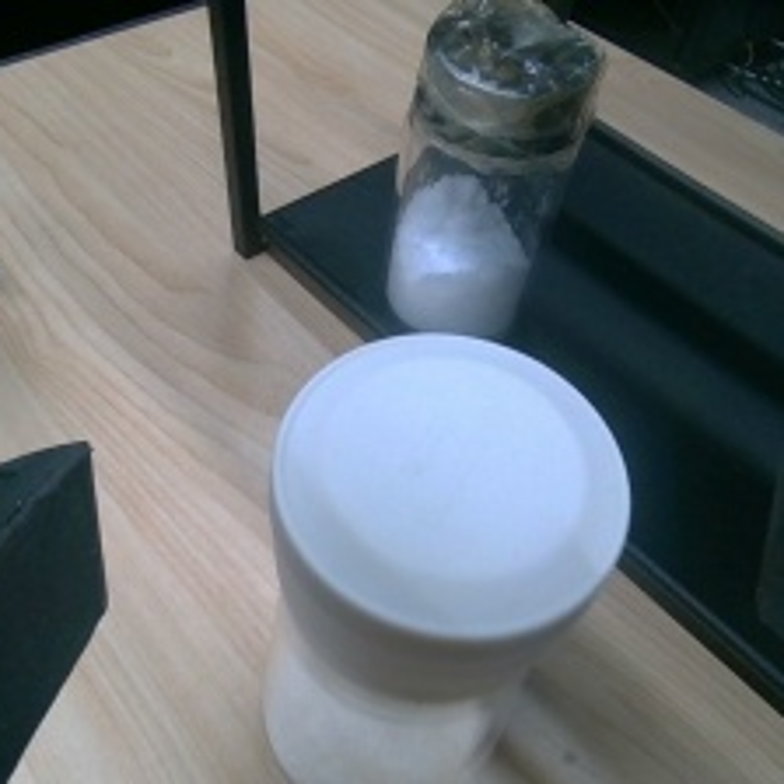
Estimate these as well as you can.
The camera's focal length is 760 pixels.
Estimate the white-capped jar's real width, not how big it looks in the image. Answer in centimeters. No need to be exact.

6

